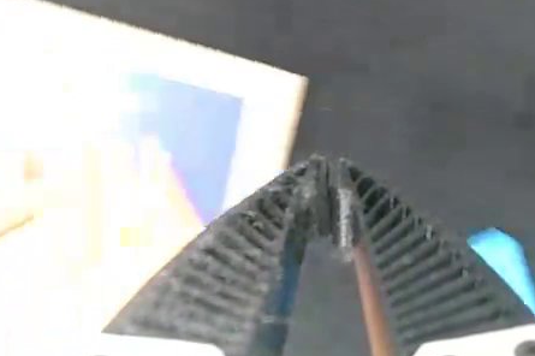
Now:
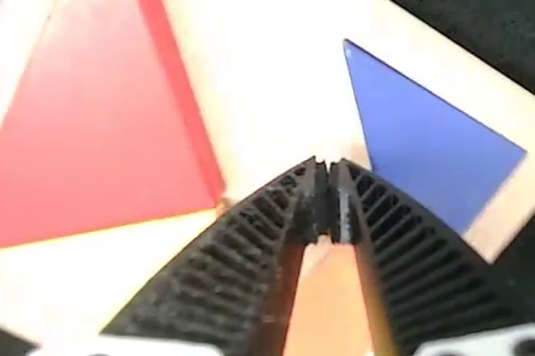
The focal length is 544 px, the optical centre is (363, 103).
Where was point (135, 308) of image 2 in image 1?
on the gripper
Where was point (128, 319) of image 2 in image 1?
on the gripper
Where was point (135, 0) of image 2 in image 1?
out of view
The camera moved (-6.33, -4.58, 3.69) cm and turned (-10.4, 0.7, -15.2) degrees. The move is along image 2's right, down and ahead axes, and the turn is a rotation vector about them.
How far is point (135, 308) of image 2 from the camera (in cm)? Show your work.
Match in image 1: it moves with the camera, so can't triangulate
Depth by eye ≈ 8.6 cm
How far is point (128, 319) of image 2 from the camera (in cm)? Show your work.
Match in image 1: it moves with the camera, so can't triangulate
Depth by eye ≈ 8.4 cm
